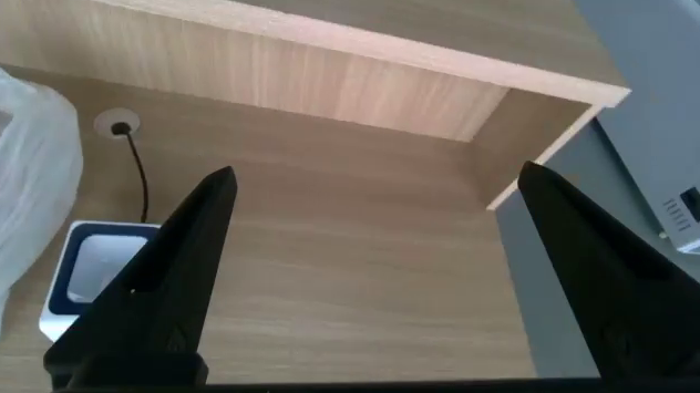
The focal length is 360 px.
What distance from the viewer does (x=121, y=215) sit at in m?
0.44

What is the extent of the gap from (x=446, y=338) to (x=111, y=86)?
59.2 centimetres

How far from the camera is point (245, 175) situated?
1.683 ft

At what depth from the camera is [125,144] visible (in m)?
0.49

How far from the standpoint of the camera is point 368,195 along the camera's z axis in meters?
0.56

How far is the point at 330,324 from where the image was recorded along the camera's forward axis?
1.455 feet

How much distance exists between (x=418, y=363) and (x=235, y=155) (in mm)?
373

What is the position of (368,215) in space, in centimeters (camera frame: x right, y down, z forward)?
(2.8, 2.8, 54.0)

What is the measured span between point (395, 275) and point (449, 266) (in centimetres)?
8.7

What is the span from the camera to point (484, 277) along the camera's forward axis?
0.54m

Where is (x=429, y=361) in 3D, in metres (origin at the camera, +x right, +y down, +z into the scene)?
(0.099, 0.205, 0.450)

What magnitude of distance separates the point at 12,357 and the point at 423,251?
1.553 feet

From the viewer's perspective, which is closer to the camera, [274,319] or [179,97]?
[274,319]

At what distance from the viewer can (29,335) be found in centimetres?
34.9

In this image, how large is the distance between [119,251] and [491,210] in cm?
53.4

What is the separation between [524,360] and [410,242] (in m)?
0.21

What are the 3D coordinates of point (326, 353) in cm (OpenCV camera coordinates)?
(-2.8, 18.5, 42.5)

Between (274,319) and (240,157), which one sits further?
(240,157)

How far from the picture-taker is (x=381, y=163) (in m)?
0.60

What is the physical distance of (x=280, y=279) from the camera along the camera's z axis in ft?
1.50

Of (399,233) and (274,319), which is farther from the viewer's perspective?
(399,233)
